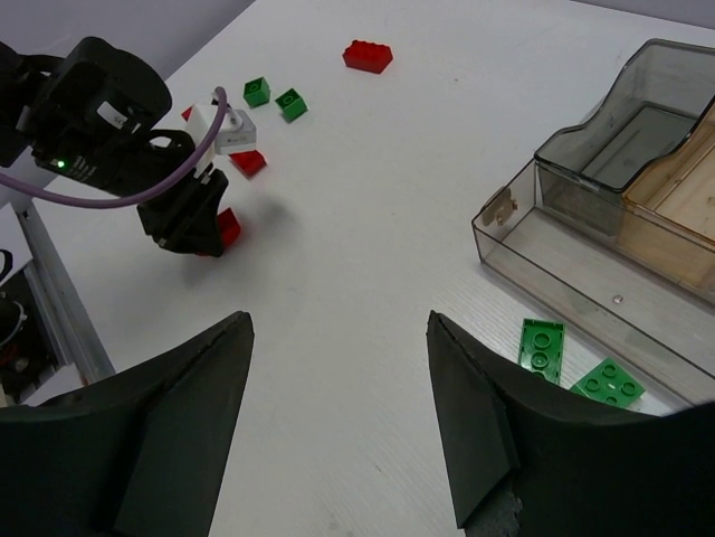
(1) Determine the physical width of the red lego at (x=365, y=56). (in centimetres) Just the number.
Solution: 3.7
(2) How much distance separates the camera from the red lego at (x=365, y=56), in centimetres? Just the number.
Solution: 58.8
(3) The red lego at (x=365, y=56): how long, in centimetres? Just the number.
Solution: 7.0
(4) i need the depth for the green lego at (x=542, y=336)
(in centimetres) Just the number.
Solution: 35.2
(5) Q: distance between the red lego at (x=365, y=56) and the green lego at (x=542, y=336), in centimetres? Just the number.
Solution: 43.9
